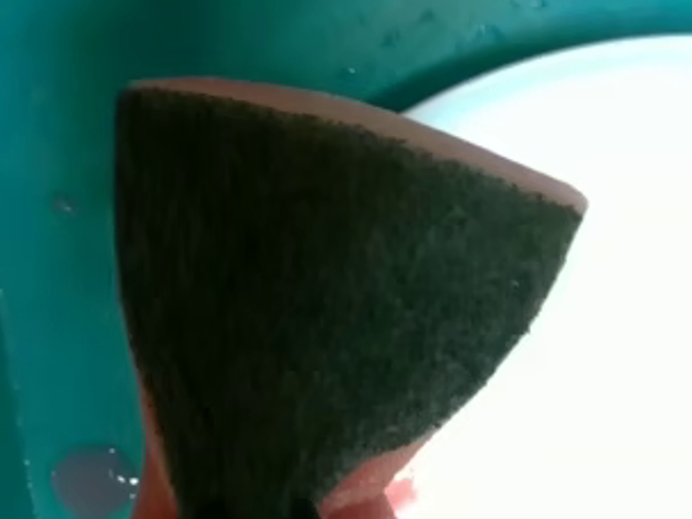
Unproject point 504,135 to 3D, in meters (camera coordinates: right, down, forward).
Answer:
(0.032, -0.026, 0.160)

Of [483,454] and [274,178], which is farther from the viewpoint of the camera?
[483,454]

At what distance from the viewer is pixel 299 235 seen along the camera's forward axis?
84mm

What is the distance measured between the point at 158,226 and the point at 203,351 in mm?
16

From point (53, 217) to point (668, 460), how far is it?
162 mm

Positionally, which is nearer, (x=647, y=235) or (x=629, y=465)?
(x=647, y=235)

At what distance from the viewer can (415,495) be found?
192 millimetres

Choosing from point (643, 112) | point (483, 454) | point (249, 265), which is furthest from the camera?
point (483, 454)

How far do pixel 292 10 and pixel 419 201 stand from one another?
0.079 meters

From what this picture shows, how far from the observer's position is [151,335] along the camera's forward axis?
0.288ft

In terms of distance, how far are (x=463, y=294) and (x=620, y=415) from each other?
0.115 meters

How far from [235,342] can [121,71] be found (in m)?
0.091

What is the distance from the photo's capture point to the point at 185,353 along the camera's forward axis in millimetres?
85

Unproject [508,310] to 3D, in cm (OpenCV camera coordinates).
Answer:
(2.0, 0.7, 9.7)

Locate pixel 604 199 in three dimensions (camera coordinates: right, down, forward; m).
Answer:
(0.055, -0.013, 0.167)

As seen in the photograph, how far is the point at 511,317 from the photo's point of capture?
97 mm

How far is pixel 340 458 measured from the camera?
0.086 meters

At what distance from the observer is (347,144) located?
85 millimetres

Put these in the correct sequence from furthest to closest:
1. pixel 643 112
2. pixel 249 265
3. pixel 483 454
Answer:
1. pixel 483 454
2. pixel 643 112
3. pixel 249 265

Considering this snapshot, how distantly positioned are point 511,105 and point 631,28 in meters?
0.028

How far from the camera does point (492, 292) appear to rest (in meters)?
0.095

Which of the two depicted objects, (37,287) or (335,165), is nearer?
(335,165)

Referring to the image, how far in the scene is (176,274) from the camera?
0.282 ft
